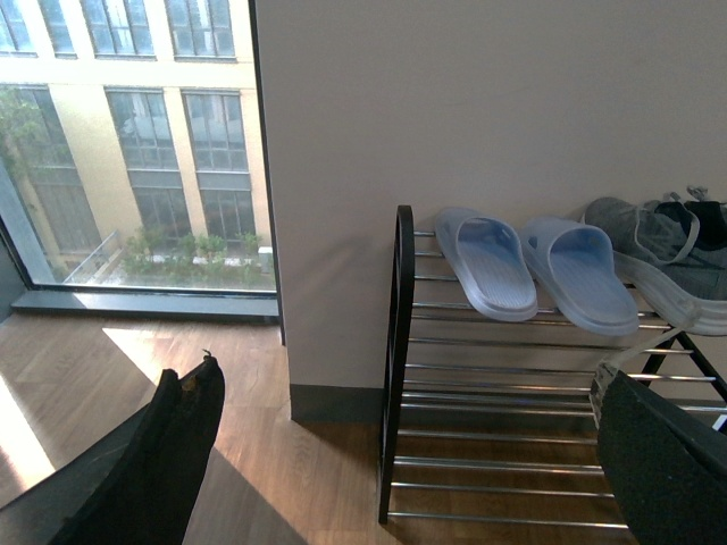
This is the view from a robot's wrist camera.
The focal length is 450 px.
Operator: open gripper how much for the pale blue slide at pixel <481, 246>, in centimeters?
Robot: roughly 8.5 centimetres
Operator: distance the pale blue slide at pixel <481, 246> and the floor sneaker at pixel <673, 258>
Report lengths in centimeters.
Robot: roughly 21.0 centimetres
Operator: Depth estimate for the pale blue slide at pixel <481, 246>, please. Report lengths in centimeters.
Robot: roughly 56.1 centimetres
